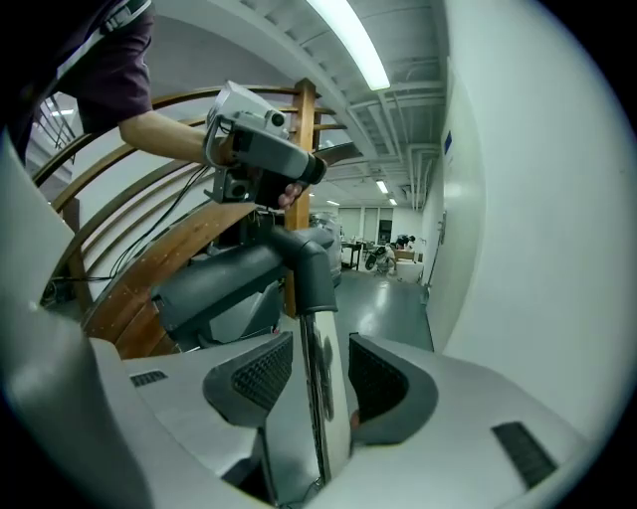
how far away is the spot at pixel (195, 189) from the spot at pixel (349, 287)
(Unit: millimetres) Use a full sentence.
The segment joining the spot at pixel (349, 287) and the spot at pixel (195, 189) has a length of 2935 millimetres.
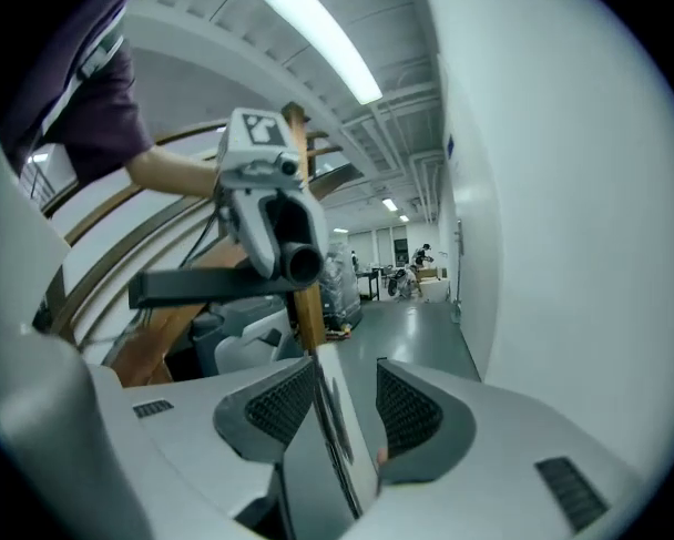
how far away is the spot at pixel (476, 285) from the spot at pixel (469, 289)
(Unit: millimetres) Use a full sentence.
The segment joining the spot at pixel (469, 289) and the spot at pixel (476, 285) has a length of 245 millimetres.
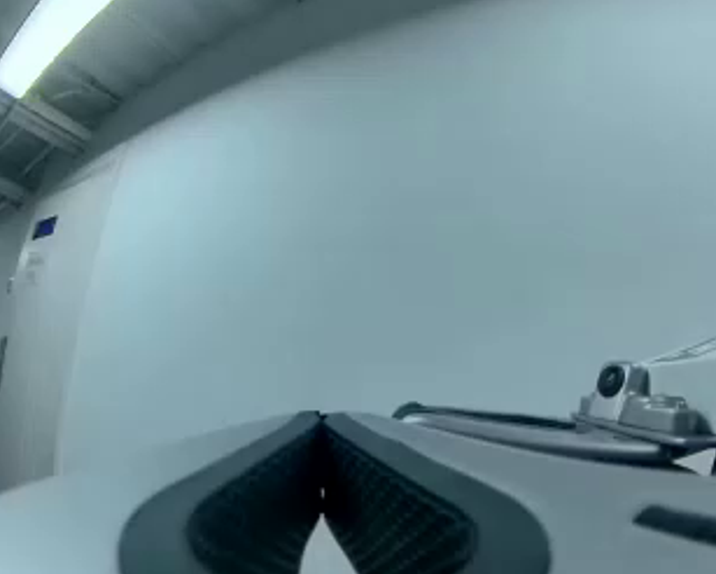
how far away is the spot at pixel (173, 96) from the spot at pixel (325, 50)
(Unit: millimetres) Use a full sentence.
The segment joining the spot at pixel (325, 50) and the spot at pixel (173, 96) has a length of 870 millimetres.
